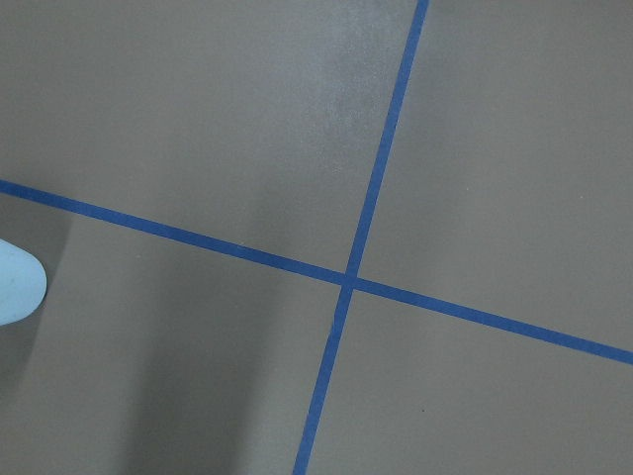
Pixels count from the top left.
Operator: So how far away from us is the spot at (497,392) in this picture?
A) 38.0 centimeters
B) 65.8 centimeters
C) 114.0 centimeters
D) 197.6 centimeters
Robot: A
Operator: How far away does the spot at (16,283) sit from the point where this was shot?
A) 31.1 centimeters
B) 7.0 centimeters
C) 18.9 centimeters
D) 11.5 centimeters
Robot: A
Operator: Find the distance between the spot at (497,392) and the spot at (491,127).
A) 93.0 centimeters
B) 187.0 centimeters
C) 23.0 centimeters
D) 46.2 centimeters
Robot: C
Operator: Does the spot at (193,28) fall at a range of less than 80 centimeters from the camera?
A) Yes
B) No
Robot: A
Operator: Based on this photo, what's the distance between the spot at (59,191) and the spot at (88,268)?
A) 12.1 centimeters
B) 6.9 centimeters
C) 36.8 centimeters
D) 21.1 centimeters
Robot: B
